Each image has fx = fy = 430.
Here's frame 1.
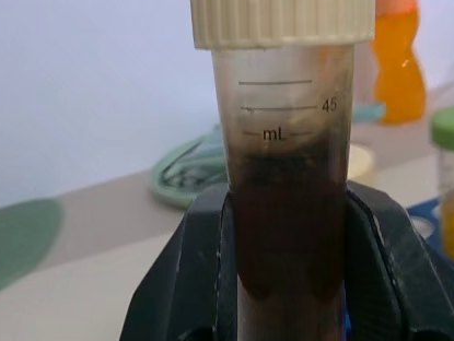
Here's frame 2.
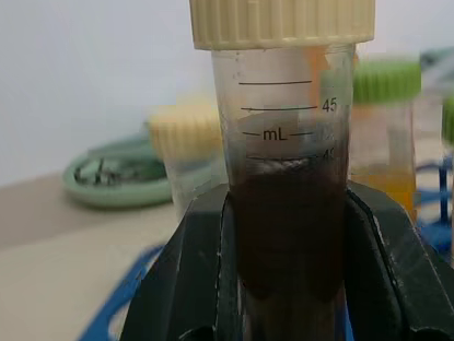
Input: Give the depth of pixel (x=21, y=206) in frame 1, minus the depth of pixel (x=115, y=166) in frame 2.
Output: 152 mm
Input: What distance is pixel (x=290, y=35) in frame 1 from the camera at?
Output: Around 68 mm
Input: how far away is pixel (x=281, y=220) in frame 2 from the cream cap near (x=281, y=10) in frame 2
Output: Around 37 mm
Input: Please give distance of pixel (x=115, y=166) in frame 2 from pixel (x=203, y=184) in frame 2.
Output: Around 273 mm
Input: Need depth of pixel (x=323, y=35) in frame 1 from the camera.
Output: Around 68 mm
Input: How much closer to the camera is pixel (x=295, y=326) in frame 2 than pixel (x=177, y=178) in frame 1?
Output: 382 mm
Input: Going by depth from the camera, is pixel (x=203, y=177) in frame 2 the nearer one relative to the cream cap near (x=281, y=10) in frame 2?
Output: Nope
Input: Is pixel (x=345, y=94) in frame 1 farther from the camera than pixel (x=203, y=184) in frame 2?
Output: Nope
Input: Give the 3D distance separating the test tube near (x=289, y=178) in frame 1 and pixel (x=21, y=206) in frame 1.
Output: Around 552 mm
